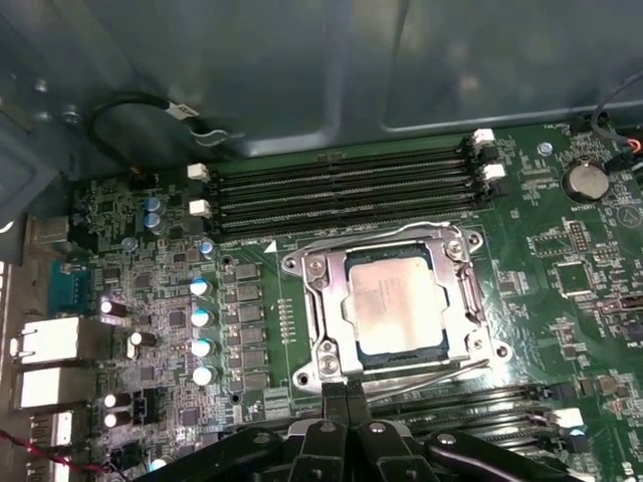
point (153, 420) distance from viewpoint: 17.8 centimeters
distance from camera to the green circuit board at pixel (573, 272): 19.8 centimeters
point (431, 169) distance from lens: 21.2 centimeters
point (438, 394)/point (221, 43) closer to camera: point (221, 43)
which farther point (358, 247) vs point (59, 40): point (358, 247)
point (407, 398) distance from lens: 18.0 centimeters
